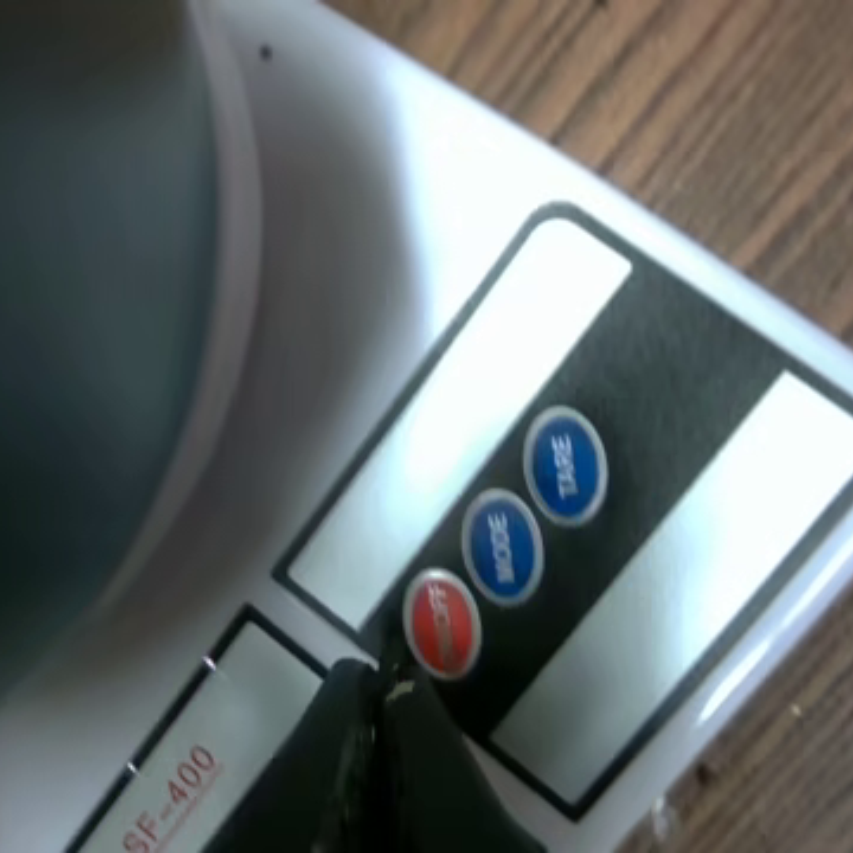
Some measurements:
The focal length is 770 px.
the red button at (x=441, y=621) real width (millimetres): 11
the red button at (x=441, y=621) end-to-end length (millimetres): 16
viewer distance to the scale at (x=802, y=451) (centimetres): 10
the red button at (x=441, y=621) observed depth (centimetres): 11
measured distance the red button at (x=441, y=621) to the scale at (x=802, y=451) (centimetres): 5
